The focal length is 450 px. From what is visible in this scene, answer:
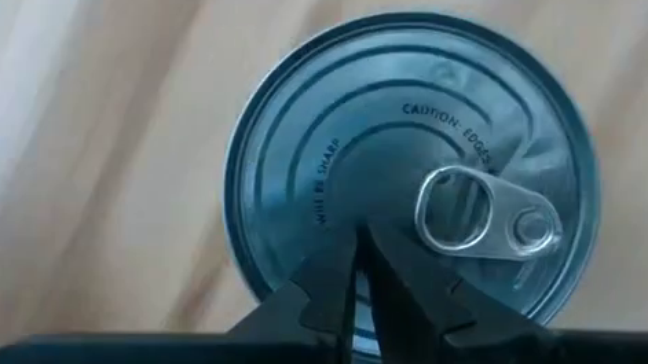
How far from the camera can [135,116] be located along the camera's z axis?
133 mm

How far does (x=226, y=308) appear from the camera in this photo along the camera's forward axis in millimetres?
139

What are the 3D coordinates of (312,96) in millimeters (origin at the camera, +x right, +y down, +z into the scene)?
(-3, -21, 108)

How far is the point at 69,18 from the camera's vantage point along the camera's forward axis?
131 mm

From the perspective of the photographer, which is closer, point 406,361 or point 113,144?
point 406,361

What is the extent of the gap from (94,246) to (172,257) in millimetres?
26

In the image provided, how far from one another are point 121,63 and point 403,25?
83 mm

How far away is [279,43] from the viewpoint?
124 millimetres

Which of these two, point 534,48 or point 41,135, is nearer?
point 534,48

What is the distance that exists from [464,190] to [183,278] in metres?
0.088

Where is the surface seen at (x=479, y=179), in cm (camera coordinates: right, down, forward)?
(3.6, -0.1, 10.3)

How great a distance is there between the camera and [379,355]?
0.332 ft

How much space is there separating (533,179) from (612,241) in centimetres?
3.6

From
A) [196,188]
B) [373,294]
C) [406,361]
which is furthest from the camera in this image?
[196,188]

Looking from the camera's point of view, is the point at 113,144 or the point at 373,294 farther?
the point at 113,144

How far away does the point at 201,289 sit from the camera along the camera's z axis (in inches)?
5.46

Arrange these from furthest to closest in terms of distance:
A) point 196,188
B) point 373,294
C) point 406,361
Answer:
point 196,188 > point 373,294 > point 406,361

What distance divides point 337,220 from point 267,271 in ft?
0.072

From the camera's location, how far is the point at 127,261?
140 mm

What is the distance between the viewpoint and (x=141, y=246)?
0.139 metres

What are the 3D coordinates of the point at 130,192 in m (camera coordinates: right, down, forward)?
(-0.059, 0.003, 0.137)

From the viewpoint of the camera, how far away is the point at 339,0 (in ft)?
0.396

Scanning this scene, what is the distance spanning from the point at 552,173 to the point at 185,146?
0.100 meters
